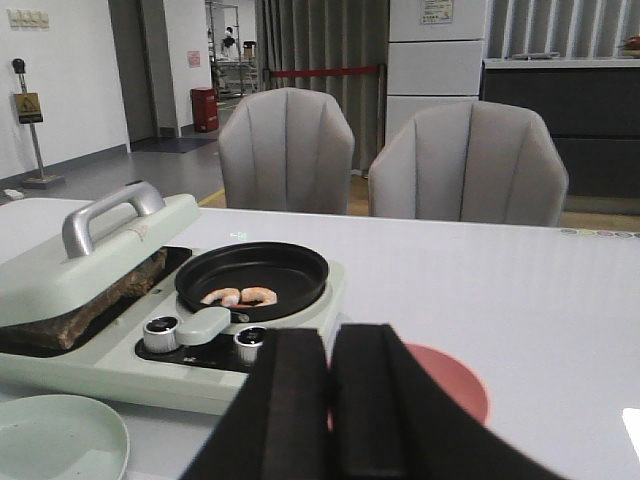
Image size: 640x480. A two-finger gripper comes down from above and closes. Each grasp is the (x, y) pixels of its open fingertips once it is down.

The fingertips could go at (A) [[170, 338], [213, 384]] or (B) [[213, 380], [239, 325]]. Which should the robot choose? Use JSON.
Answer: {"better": "A", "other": "slips"}

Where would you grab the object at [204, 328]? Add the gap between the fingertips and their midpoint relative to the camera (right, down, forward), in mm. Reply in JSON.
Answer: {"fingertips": [[173, 340], [247, 350]], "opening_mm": 68, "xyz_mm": [-91, 99, 419]}

